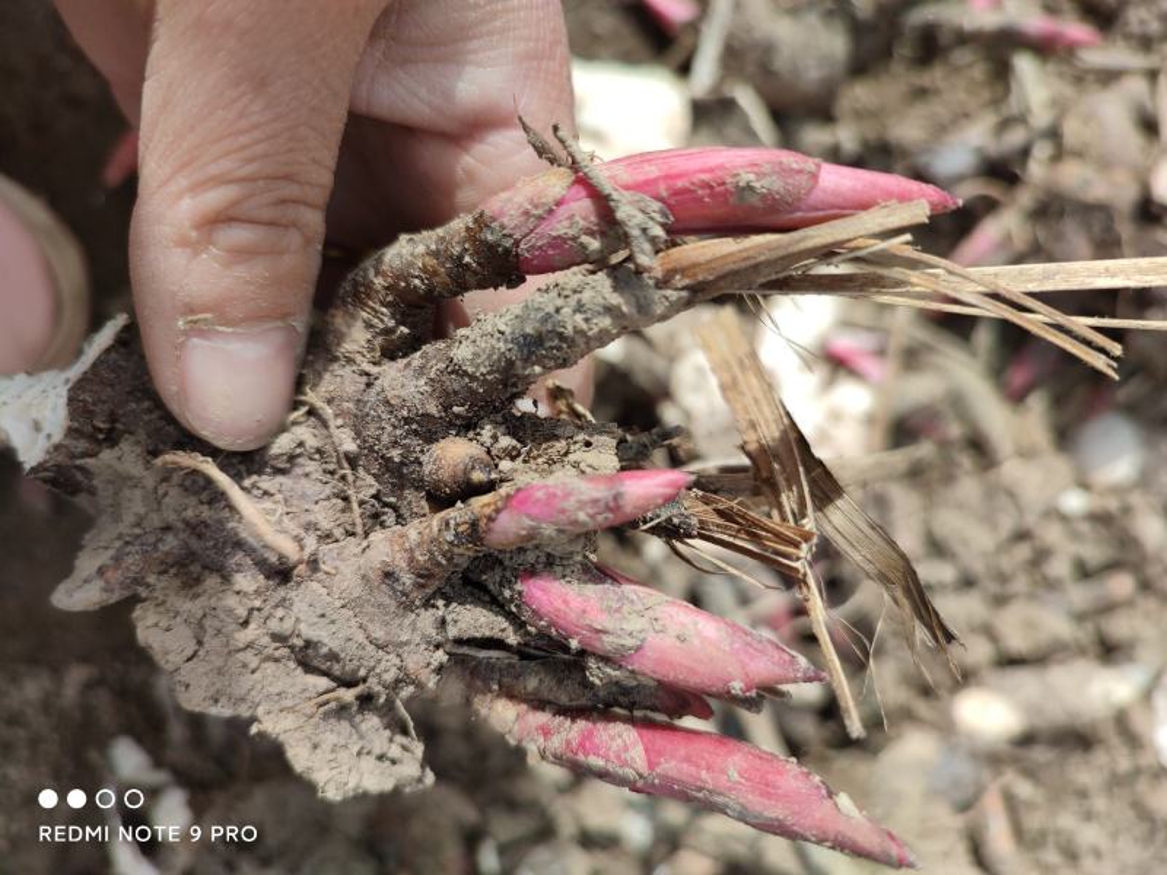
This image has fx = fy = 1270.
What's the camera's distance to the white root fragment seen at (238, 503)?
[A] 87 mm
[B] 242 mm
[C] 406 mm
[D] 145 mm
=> [D]
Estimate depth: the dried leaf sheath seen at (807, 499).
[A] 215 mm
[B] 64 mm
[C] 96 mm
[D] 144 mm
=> [D]
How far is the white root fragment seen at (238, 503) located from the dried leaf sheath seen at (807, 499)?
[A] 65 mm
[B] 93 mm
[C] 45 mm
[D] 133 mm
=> [A]
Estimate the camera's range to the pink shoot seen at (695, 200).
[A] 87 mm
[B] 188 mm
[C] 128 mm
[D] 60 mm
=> [C]
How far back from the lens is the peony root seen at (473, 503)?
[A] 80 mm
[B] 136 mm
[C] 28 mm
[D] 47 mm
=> [B]
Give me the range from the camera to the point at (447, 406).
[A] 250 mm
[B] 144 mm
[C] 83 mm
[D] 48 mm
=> [B]
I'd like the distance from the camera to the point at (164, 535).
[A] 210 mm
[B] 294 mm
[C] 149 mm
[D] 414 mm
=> [C]
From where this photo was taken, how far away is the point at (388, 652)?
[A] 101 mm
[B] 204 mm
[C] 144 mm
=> [C]
